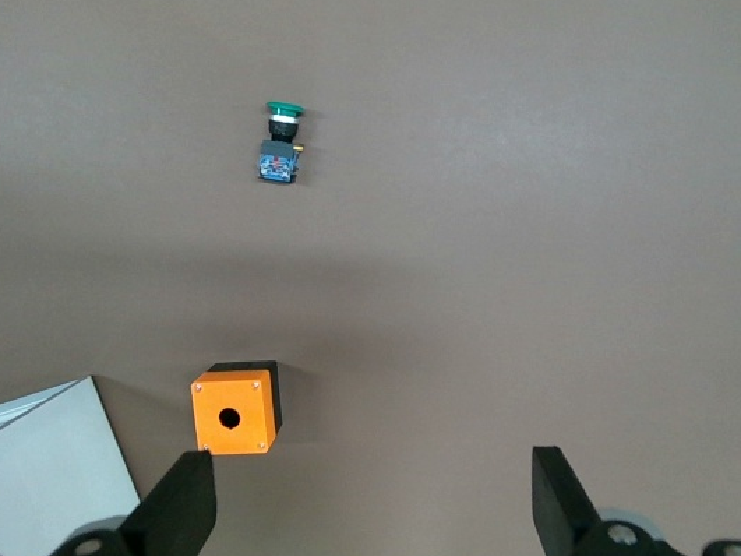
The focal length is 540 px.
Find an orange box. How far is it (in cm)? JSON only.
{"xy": [236, 408], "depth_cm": 53.9}
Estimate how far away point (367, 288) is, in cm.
58.5
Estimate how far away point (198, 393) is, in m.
0.539
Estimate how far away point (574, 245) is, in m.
0.574
